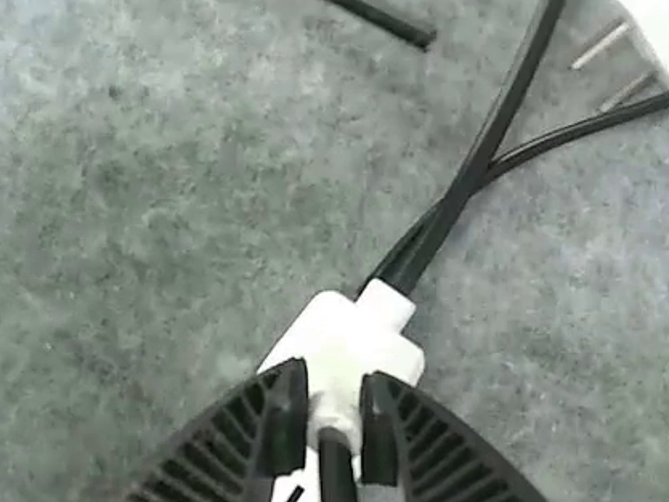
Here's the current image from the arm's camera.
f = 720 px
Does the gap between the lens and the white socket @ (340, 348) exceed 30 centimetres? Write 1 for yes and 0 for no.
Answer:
0
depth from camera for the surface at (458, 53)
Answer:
Approx. 17 centimetres.
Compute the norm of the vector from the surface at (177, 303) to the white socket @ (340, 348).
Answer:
Approx. 4 centimetres.
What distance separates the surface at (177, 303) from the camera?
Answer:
Approx. 17 centimetres.
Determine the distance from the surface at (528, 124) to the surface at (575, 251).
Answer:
Approx. 3 centimetres.
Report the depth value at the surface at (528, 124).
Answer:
Approx. 16 centimetres.
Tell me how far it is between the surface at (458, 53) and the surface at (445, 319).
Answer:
Approx. 6 centimetres.
